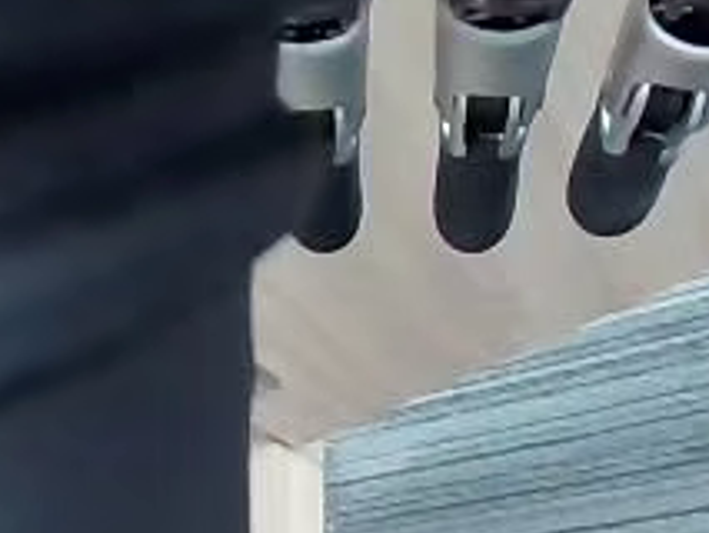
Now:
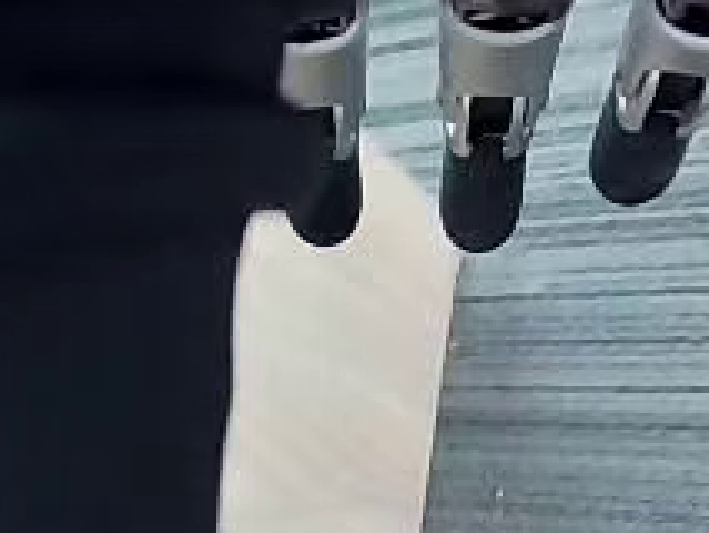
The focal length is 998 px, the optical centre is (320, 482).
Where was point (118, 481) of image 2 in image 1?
on the gripper
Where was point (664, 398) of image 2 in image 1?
out of view
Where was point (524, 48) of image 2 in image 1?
on the gripper
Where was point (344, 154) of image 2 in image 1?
on the gripper
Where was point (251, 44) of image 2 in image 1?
on the gripper
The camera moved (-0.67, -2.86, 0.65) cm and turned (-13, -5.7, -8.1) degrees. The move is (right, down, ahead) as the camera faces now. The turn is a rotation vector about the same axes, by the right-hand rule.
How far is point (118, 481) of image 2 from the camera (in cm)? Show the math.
In image 1: it moves with the camera, so can't triangulate
Estimated depth ≈ 5.9 cm
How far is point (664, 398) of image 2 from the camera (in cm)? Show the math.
In image 1: out of view, so can't triangulate
Estimated depth ≈ 61.6 cm
